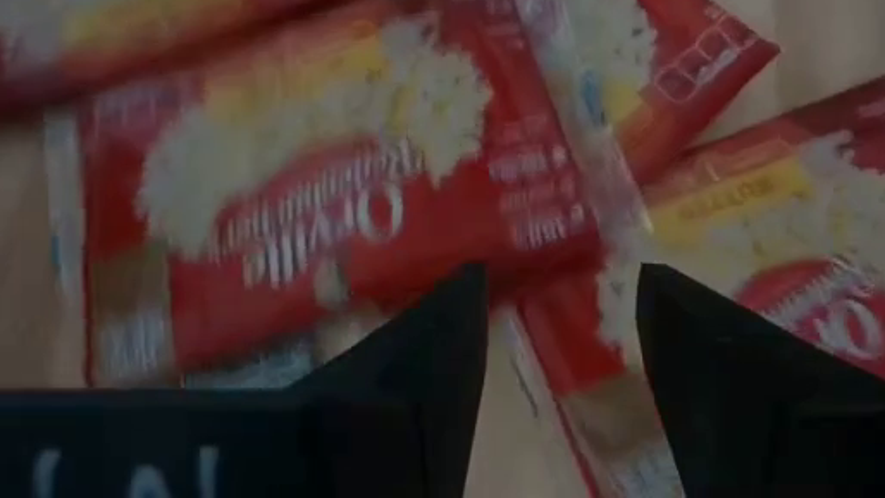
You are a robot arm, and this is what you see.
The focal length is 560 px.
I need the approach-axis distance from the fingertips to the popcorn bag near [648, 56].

10 centimetres.

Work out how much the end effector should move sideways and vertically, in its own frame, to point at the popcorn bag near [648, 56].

Right by 3 centimetres, up by 3 centimetres.

